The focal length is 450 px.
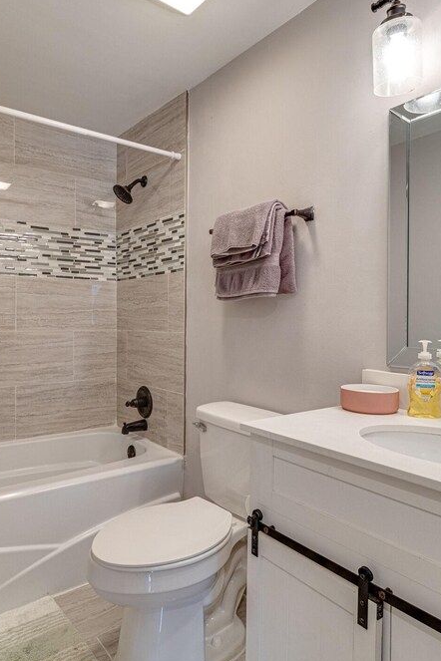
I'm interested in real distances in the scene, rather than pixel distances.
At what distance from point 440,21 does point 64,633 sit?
2.34 meters

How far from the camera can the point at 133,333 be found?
2.72 metres

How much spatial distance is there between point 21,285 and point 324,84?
188 centimetres

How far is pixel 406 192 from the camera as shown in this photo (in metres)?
1.37

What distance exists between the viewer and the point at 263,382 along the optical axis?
185cm

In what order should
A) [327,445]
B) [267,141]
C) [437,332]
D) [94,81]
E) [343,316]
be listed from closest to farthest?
[327,445] < [437,332] < [343,316] < [267,141] < [94,81]

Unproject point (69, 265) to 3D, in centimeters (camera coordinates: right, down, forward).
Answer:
(-92, -39, 272)

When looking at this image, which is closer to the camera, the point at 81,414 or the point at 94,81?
the point at 94,81

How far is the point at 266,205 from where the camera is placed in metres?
1.69

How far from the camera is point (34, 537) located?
1.84 m

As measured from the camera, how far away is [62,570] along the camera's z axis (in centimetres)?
190

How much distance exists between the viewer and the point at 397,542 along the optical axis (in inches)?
31.2

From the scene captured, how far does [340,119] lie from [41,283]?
186cm

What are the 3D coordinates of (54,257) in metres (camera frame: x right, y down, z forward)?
(-0.99, -0.43, 2.67)

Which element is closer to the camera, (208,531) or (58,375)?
(208,531)

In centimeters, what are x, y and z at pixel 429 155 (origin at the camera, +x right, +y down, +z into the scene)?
(61, -51, 133)

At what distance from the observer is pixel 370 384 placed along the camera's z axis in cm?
143

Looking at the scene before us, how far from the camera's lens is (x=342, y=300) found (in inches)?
60.9

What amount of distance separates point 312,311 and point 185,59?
4.16 ft

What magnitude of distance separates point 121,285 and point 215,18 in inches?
62.3

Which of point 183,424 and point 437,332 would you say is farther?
point 183,424

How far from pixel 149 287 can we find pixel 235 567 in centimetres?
152

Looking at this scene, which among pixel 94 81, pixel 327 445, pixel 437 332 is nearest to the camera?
pixel 327 445
